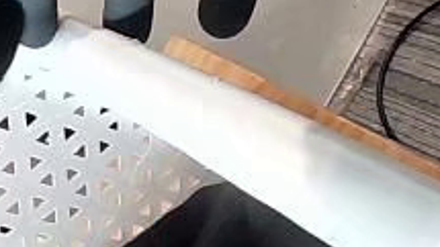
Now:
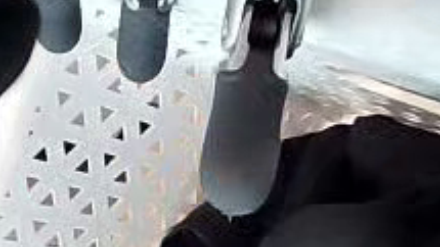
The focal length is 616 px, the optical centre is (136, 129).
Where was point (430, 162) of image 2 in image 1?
hidden
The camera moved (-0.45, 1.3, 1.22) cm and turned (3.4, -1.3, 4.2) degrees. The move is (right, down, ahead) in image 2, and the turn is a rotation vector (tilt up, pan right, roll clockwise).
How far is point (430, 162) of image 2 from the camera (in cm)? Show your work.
In image 1: hidden, so can't triangulate
Depth by eye ≈ 17.3 cm
